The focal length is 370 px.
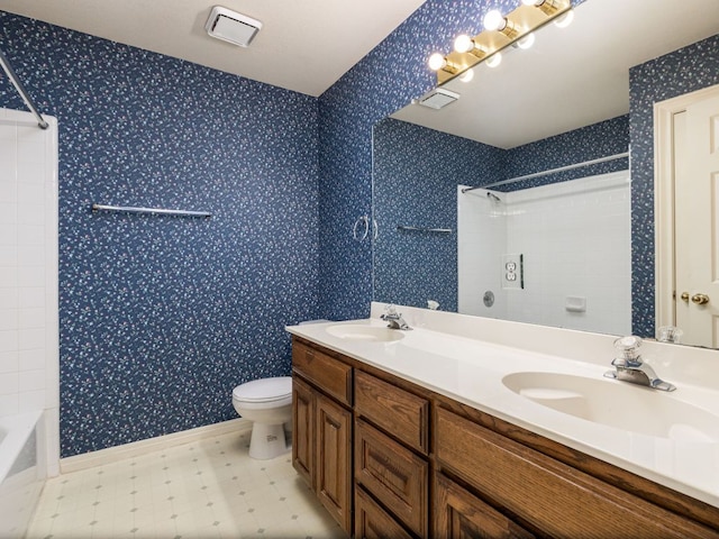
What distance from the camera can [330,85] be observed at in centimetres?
271

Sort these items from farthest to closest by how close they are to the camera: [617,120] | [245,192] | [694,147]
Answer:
[245,192] > [617,120] > [694,147]

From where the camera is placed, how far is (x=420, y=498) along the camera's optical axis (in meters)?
1.08

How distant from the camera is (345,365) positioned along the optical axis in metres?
1.48

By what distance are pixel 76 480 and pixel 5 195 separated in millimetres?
1556

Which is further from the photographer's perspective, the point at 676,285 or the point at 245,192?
the point at 245,192

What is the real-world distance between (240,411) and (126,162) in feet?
5.33

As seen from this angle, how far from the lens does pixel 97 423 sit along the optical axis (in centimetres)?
217

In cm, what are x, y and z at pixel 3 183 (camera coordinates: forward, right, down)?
(195, -185, -45)

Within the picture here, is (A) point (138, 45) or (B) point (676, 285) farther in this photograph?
(A) point (138, 45)

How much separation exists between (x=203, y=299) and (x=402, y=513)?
1835 mm

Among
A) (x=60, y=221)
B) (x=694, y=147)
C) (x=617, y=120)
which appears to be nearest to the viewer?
(x=694, y=147)

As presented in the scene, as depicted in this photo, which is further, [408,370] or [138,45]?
[138,45]

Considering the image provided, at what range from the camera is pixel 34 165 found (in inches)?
78.9

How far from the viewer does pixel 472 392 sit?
0.95 metres

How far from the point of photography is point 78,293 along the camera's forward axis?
2.11m

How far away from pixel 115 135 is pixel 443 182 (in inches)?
75.3

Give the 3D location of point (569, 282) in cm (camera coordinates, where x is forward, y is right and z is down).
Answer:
(132, 74, 5)

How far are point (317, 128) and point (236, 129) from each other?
631 millimetres

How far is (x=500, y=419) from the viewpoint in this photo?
2.78 feet

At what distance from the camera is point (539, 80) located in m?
1.43

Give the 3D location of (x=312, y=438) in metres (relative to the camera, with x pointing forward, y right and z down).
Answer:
(1.72, -0.21, 0.78)

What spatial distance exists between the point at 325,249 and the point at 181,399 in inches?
54.8
